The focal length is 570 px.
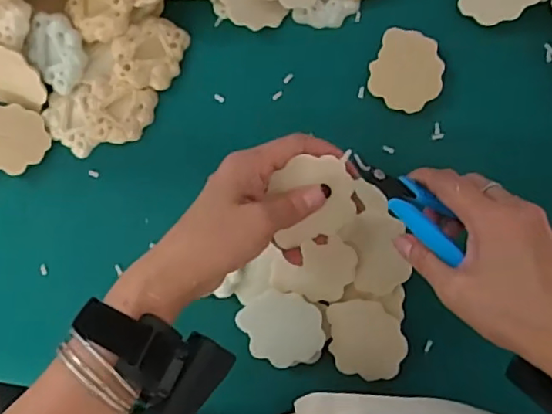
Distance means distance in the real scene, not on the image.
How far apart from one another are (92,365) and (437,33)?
0.355m

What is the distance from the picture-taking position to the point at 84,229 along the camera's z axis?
0.500m

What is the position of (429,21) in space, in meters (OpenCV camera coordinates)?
(0.124, -0.150, 0.464)

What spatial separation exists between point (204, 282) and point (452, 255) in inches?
5.66

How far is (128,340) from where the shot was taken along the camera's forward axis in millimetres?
315

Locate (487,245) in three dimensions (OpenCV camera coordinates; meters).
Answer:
(0.115, 0.021, 0.313)

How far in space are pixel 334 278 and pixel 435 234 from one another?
0.408ft

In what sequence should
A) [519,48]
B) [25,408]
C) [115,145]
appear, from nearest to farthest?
[25,408] → [519,48] → [115,145]

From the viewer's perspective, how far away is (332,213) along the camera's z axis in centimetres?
37.4

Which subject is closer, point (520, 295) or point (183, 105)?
point (520, 295)

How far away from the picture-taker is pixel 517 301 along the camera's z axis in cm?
30.0

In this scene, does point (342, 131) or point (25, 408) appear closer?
point (25, 408)

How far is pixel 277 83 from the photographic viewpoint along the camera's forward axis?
0.487 m

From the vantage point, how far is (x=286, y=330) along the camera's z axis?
0.452m

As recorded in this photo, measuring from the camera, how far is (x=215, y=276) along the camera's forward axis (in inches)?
13.04

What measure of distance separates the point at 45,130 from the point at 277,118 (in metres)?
0.203

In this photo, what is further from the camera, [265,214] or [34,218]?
[34,218]

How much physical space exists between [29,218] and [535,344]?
1.349 feet

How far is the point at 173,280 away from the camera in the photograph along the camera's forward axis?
1.050 feet

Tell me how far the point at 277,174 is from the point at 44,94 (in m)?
0.253

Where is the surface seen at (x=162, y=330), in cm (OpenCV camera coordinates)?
(-6.4, 6.9, 32.1)

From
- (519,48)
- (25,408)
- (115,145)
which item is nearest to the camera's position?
(25,408)

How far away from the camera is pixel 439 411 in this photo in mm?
380
